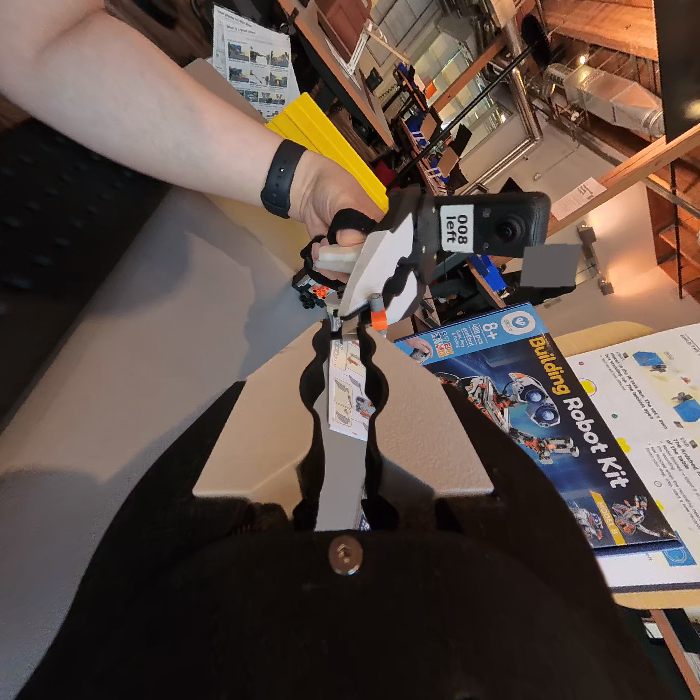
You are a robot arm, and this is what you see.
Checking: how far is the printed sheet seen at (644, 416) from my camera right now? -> ~38.9cm
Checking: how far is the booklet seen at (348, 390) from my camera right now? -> ~38.9cm
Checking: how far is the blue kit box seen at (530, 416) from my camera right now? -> ~37.1cm
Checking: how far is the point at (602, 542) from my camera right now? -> ~29.2cm
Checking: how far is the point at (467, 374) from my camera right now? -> ~42.9cm
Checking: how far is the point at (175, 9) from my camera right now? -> ~202.7cm
